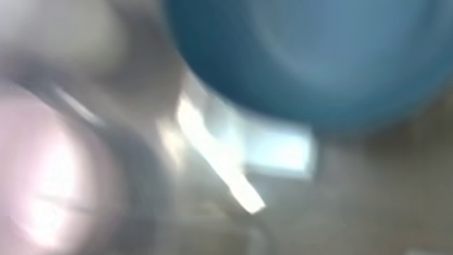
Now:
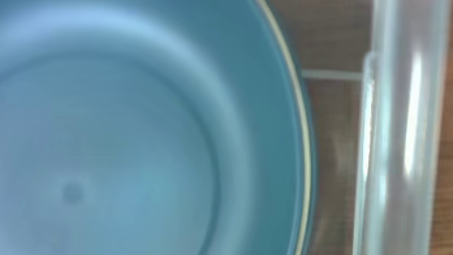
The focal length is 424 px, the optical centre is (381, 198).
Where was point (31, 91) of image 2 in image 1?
out of view
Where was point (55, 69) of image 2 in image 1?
out of view
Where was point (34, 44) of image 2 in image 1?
out of view
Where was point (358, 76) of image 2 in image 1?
out of view
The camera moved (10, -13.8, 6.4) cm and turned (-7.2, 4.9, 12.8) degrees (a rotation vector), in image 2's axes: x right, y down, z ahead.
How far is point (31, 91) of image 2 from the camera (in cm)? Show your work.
Same point in image 1: out of view, so can't triangulate
Depth ≈ 18.6 cm
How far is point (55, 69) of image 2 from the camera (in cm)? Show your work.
Same point in image 1: out of view, so can't triangulate
Depth ≈ 18.5 cm
